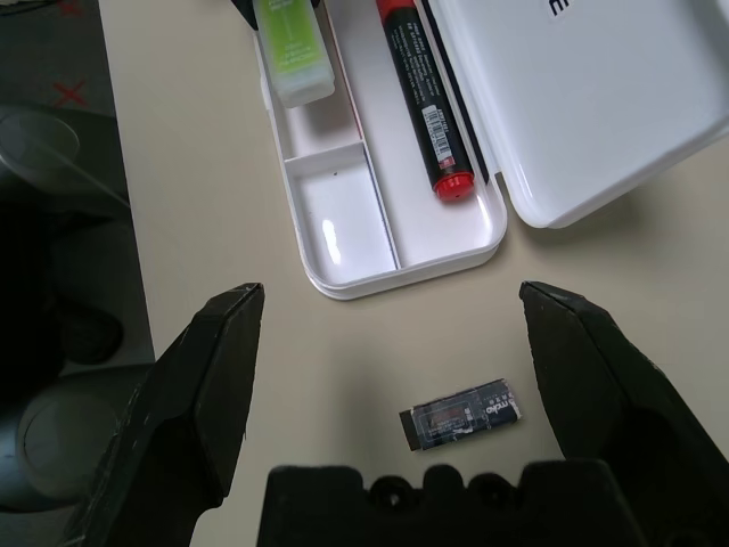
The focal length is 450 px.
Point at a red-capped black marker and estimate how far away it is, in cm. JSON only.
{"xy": [449, 168], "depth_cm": 19.0}
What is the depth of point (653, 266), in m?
0.192
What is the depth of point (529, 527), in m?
0.055
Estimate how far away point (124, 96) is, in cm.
22.0
